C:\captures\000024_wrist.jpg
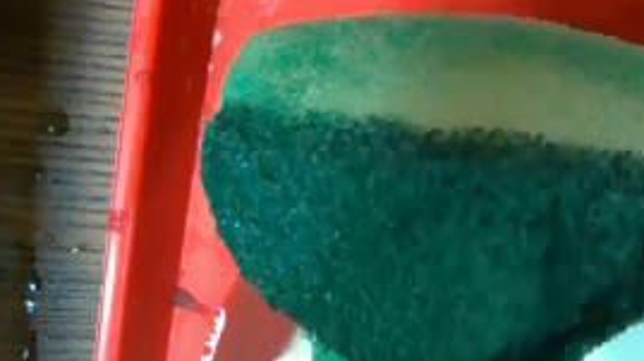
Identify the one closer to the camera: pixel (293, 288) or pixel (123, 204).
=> pixel (293, 288)
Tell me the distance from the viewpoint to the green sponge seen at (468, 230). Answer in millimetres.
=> 70 mm
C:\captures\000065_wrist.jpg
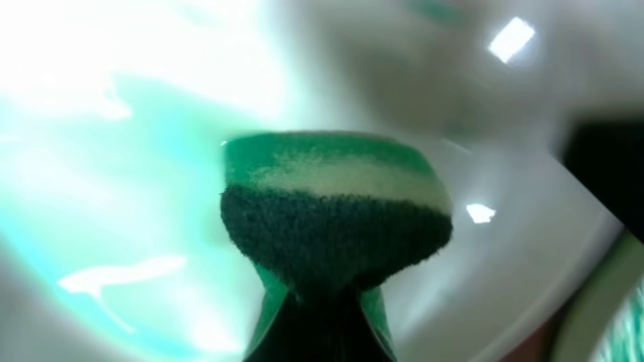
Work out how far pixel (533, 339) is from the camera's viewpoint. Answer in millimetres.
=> 163 mm
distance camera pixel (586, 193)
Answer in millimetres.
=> 132 mm
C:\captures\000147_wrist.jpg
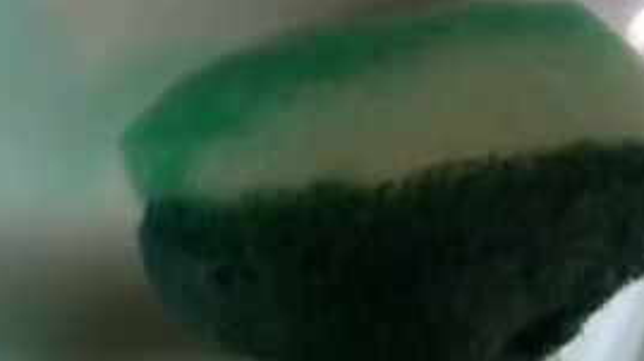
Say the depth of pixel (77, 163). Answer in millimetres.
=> 84 mm
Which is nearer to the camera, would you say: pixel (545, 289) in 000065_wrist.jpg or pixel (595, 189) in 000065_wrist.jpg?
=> pixel (595, 189) in 000065_wrist.jpg
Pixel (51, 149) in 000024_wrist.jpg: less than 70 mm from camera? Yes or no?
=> no
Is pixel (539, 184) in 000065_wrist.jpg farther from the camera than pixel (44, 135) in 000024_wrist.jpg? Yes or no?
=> no
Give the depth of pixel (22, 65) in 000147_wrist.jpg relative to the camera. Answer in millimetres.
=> 77 mm
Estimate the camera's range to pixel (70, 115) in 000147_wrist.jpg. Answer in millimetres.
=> 81 mm
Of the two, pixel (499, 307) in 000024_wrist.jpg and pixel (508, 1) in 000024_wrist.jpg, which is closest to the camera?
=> pixel (499, 307) in 000024_wrist.jpg
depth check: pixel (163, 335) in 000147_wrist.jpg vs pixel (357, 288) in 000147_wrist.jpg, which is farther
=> pixel (163, 335) in 000147_wrist.jpg
